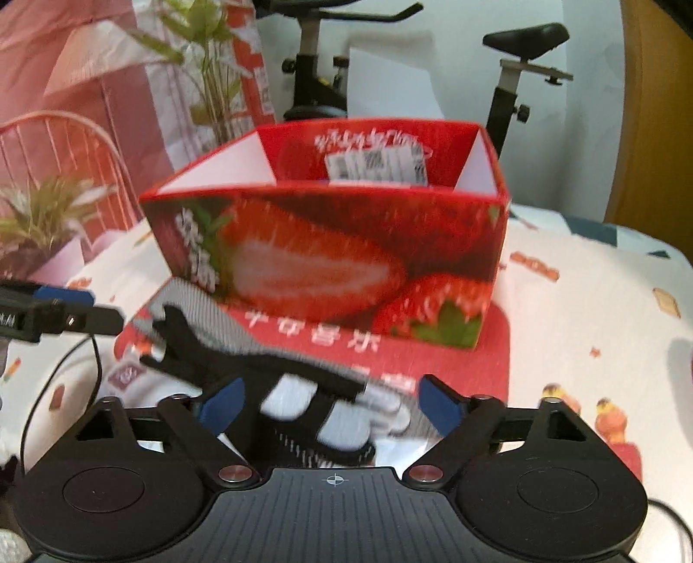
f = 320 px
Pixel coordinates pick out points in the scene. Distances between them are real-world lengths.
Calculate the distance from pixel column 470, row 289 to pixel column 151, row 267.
40.8cm.
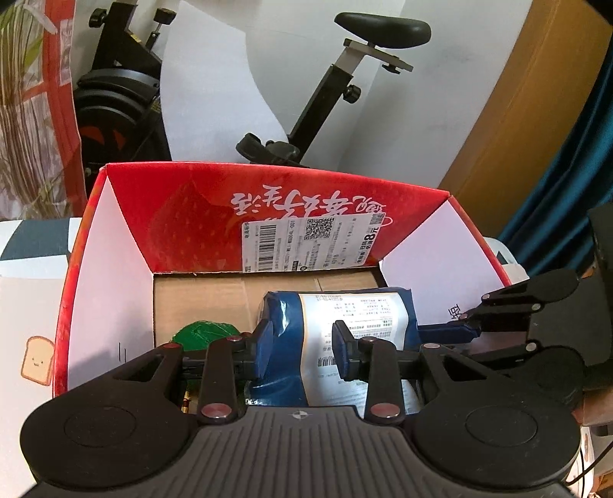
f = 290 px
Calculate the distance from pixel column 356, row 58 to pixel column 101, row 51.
63.9cm.
